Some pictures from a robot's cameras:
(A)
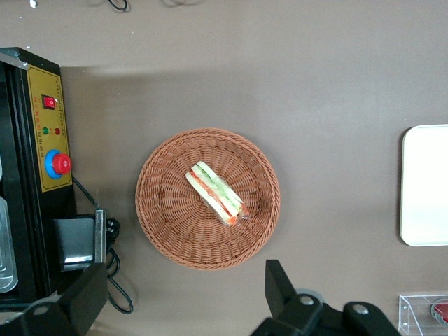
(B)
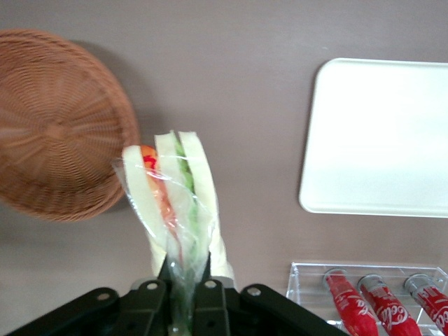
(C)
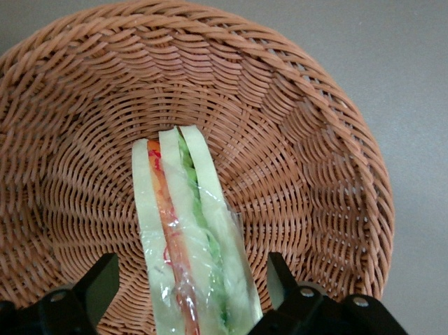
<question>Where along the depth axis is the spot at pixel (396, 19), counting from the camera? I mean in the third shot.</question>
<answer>19.2 centimetres</answer>
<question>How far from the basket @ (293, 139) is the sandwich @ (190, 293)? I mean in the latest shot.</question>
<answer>12.1 centimetres</answer>
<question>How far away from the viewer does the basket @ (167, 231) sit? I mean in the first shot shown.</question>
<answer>59.1 centimetres</answer>
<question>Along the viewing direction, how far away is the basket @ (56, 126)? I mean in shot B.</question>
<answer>44.5 centimetres</answer>
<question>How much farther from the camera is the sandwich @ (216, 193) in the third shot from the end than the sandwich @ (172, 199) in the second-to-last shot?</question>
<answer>36.0 centimetres</answer>
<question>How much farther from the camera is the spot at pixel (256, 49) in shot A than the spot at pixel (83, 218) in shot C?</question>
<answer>35.0 centimetres</answer>
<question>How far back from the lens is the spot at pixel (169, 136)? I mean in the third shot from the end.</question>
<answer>59.0 centimetres</answer>
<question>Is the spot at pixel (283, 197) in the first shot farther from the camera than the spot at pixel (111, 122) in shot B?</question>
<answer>Yes</answer>
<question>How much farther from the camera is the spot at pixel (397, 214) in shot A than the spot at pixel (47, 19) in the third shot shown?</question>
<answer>39.4 centimetres</answer>
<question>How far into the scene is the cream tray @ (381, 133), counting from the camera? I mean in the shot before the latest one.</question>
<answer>45.8 centimetres</answer>
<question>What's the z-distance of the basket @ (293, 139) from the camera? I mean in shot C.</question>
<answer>19.3 centimetres</answer>
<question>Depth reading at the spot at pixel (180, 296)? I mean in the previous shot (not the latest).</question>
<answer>12.1 centimetres</answer>
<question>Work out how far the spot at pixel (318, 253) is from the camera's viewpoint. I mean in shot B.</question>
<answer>54.1 centimetres</answer>
